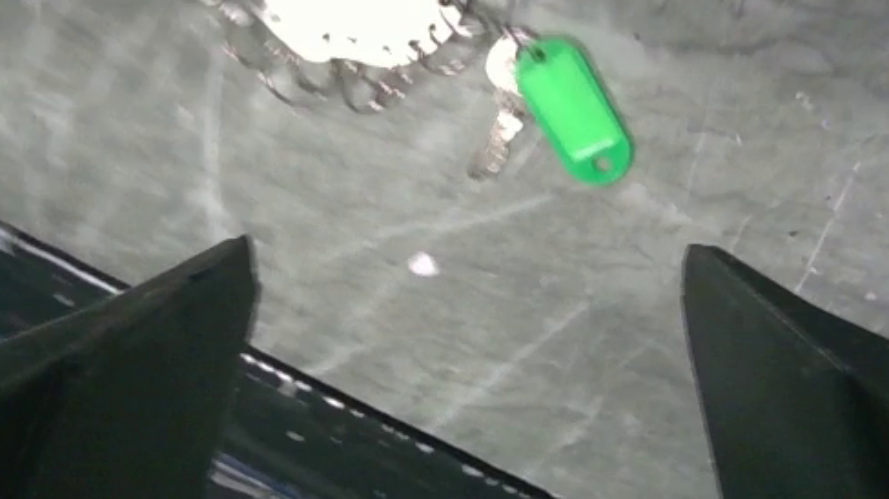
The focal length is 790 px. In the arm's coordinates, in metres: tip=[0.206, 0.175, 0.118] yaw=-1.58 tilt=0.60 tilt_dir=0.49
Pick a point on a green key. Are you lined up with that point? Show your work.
Green key: at (560, 90)
Going straight down, the gripper lands at: (589, 116)
Error right in the picture ≈ -0.009 m
Error up in the picture ≈ 0.008 m
Picture right, in the arm's axes = (cos(yaw), sin(yaw)) = (cos(-1.58), sin(-1.58)) = (-0.009, -1.000)
Picture up, in the arm's axes = (-sin(yaw), cos(yaw)) = (1.000, -0.009)
Move = error right × picture right + error up × picture up = -0.009 × (-0.009, -1.000) + 0.008 × (1.000, -0.009) = (0.008, 0.009) m
New position = tip + move = (0.206, 0.175) + (0.008, 0.009) = (0.214, 0.184) m
Distance to move = √(0.008² + 0.009²) = 0.012 m
Lined up (within 0.02 m)? 0.012 < 0.02, so yes
